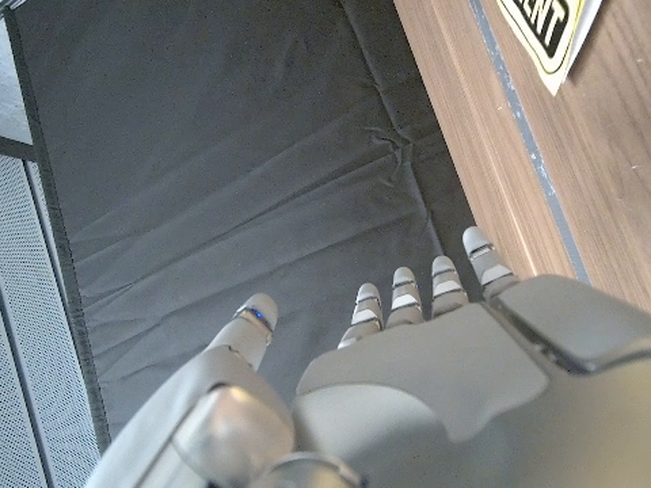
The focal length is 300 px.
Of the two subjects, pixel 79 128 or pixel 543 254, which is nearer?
pixel 543 254

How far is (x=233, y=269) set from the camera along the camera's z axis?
60.7cm

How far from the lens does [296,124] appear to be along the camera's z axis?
59.5cm

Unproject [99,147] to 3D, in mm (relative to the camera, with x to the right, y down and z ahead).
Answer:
(-497, -197, 728)

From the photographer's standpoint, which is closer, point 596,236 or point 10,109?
point 596,236

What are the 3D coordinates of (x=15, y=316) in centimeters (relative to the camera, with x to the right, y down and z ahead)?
(-111.4, 24.5, 120.1)

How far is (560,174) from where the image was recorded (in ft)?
0.738

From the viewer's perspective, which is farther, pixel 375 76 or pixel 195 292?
pixel 195 292

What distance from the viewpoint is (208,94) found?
65.6 centimetres

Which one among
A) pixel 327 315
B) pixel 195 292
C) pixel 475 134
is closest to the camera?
pixel 475 134

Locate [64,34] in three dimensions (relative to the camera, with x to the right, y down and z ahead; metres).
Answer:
(-0.612, -0.454, 0.789)

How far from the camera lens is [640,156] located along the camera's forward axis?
150mm

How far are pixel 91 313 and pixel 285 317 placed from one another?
0.436 metres

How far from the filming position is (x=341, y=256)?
552mm

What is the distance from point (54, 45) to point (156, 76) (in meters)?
0.313

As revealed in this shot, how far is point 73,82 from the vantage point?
768 millimetres

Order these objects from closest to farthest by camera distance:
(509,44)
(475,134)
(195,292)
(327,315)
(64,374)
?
(509,44) → (475,134) → (327,315) → (195,292) → (64,374)

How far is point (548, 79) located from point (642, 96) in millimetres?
74

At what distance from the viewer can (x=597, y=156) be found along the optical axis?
18.0cm

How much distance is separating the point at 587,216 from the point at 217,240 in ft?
1.903

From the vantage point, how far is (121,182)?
0.701 metres

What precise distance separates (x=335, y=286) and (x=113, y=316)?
0.481 m

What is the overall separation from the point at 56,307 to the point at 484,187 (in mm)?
1608
